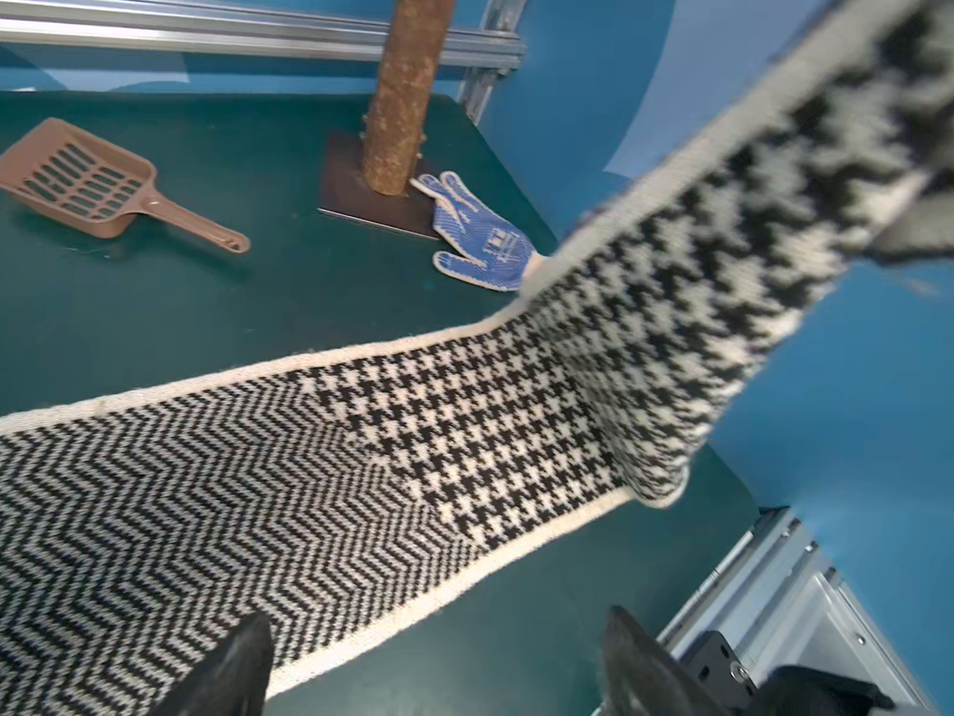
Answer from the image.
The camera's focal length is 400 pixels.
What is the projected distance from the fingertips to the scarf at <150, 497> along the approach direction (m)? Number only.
0.149

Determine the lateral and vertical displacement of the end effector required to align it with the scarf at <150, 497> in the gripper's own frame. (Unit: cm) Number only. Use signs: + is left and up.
(+19.9, -10.8)

